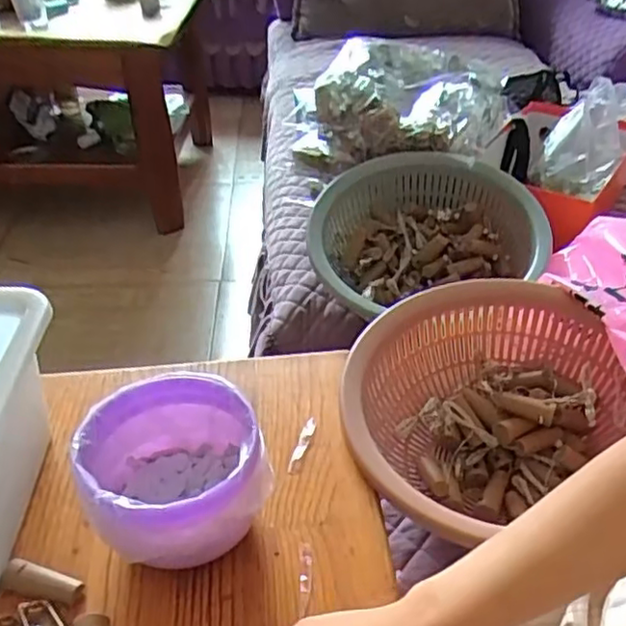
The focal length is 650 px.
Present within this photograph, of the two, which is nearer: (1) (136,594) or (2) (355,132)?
(1) (136,594)

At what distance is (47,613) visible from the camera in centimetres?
39.9

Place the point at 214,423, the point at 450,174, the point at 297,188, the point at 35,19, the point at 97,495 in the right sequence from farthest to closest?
the point at 35,19, the point at 297,188, the point at 450,174, the point at 214,423, the point at 97,495

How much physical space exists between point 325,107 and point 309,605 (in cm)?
66.9

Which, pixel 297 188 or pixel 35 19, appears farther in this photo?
pixel 35 19

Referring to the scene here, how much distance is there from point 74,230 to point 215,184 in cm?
46.1

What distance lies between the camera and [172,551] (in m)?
0.386

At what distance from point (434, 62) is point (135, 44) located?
2.968 ft

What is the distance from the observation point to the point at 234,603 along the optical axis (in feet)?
1.325

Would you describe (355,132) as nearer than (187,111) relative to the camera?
Yes

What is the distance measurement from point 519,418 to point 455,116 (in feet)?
1.540

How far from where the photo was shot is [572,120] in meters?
0.925

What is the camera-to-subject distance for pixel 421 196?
89.7 cm

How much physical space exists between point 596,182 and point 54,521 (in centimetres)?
78.5

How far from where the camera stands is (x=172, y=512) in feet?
1.204

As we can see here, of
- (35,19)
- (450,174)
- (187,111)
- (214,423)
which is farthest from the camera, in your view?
(187,111)

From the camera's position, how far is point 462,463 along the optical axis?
1.864 ft

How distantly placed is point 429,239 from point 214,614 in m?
0.532

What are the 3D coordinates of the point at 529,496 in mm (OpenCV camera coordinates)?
(188, 160, 536)

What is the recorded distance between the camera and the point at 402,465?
583 millimetres

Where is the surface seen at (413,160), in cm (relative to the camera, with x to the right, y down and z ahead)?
(13.1, -19.5, 84.8)

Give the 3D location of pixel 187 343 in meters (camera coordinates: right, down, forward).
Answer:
(-0.281, 0.073, 1.525)

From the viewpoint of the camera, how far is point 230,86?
2.546 meters
